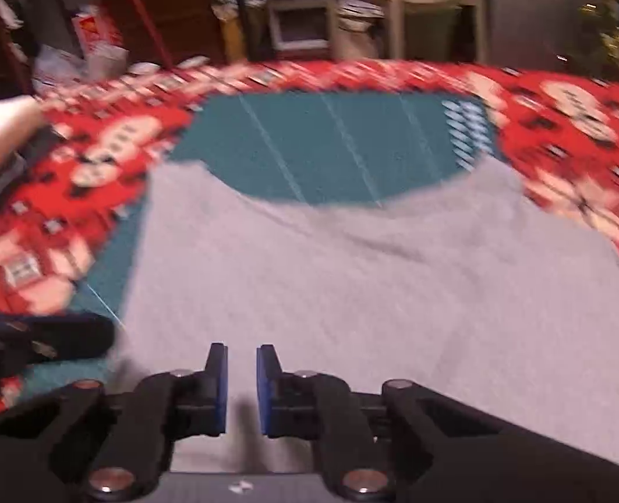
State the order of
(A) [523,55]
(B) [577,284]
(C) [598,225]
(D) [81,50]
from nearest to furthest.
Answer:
(B) [577,284] → (C) [598,225] → (A) [523,55] → (D) [81,50]

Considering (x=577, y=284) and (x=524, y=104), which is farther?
(x=524, y=104)

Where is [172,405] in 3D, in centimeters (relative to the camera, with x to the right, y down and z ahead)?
(-2.8, 3.3, 8.4)

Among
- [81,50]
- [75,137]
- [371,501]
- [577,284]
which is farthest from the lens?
[81,50]

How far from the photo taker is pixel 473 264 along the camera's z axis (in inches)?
9.56

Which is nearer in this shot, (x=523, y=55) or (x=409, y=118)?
(x=409, y=118)

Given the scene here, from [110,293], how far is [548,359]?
0.27m

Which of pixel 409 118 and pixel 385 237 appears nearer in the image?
pixel 385 237

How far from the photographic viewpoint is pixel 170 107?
1.501 feet

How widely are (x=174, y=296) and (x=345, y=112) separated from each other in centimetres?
25.3

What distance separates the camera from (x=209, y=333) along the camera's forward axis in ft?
0.75

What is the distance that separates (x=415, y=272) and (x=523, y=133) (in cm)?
21.8

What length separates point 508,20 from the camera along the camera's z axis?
1.33m

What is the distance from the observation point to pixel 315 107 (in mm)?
416

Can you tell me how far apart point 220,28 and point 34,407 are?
6.050 ft

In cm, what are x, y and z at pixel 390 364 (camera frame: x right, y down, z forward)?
(4.1, 5.5, 20.7)

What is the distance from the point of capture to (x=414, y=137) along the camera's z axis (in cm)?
36.2

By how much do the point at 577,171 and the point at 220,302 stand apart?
307mm

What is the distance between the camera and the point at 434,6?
38.56 inches

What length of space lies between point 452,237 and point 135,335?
198mm

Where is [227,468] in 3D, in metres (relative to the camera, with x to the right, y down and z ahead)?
(-0.034, 0.099, 0.177)

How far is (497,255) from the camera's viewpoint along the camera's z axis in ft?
0.81

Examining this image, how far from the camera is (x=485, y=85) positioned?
42.8 cm
